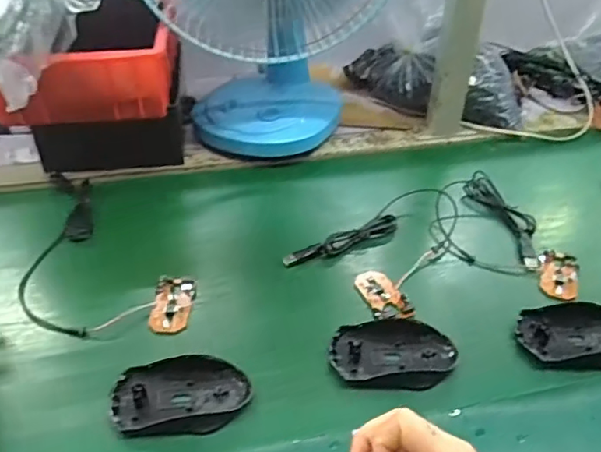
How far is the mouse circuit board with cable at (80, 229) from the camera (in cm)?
61.0
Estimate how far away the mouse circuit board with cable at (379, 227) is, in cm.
65.5
